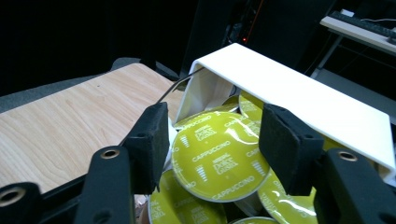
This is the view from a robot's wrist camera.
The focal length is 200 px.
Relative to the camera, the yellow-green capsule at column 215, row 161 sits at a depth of 93 mm.
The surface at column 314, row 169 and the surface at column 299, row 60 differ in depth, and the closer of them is the surface at column 314, row 169.
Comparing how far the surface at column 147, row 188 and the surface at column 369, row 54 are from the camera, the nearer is the surface at column 147, row 188.
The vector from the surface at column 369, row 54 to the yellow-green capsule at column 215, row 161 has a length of 1858 mm.
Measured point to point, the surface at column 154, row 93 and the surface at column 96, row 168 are 461 mm apart.
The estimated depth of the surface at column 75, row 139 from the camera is 367 mm.
